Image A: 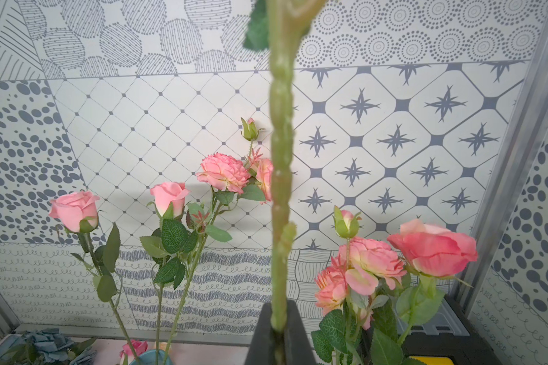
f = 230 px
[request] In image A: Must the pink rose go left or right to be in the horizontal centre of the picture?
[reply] right
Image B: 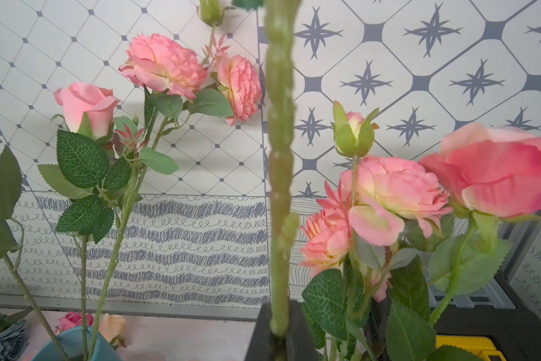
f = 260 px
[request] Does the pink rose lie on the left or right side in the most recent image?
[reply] right
